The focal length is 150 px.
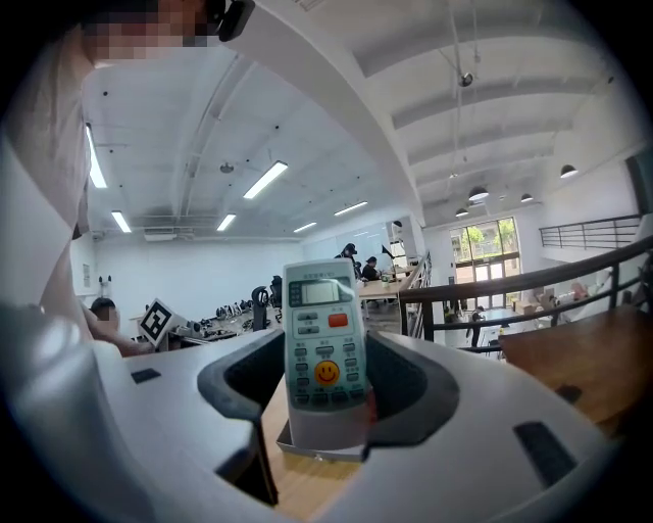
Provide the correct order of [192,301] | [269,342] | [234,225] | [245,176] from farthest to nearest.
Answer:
[234,225] → [192,301] → [245,176] → [269,342]

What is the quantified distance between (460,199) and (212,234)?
955.7 cm

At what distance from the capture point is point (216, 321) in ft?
13.717

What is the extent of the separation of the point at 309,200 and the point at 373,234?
8.767 ft

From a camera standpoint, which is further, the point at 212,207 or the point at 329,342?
the point at 212,207

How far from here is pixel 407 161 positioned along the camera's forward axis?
137.11 inches

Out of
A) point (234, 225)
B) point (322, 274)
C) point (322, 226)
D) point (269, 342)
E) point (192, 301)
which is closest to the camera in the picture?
point (269, 342)

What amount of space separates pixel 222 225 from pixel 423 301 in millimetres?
4861

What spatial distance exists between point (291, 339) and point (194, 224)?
5962 mm

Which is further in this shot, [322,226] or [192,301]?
[322,226]

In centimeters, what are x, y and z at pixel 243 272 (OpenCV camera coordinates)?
(-319.0, 53.2, 542.4)

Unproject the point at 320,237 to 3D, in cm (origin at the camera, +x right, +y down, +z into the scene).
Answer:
(-26.9, -89.2, 654.2)

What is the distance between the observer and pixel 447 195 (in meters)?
5.072

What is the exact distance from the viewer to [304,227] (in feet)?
21.666

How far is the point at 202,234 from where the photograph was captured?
14.266ft

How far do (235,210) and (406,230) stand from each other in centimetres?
600.9

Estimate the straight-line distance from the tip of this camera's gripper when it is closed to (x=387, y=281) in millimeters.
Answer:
2241

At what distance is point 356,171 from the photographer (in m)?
4.063

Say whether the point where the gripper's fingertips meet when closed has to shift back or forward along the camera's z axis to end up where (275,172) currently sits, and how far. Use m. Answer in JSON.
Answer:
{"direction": "forward", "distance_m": 2.089}

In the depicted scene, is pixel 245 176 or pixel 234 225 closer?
pixel 245 176

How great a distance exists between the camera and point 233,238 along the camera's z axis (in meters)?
5.196

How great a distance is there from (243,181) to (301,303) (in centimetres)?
441.3

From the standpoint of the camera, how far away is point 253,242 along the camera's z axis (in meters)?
5.894

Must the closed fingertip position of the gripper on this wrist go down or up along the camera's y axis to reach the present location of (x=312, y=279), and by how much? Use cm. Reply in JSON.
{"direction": "up", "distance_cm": 3.9}

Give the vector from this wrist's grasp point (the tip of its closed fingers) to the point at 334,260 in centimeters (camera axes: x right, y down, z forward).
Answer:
(1.2, -5.1, 0.3)

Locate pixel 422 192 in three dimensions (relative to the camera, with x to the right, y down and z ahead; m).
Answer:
(3.647, -2.504, 5.052)

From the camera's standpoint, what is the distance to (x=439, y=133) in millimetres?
2457
